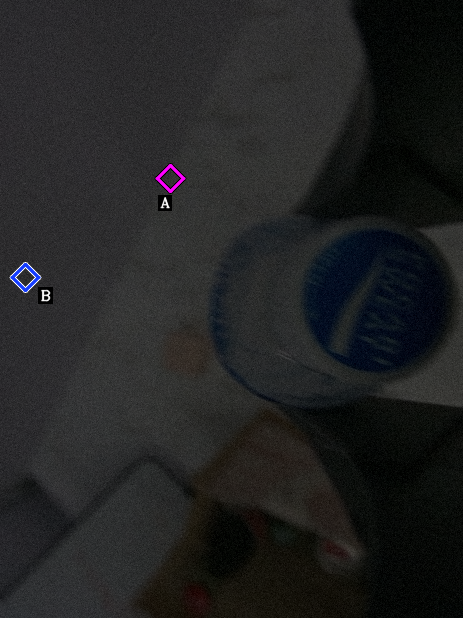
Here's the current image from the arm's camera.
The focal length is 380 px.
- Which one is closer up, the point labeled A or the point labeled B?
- the point labeled B
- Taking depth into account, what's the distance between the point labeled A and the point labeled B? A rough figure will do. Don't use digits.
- two hundred seventy-three millimetres
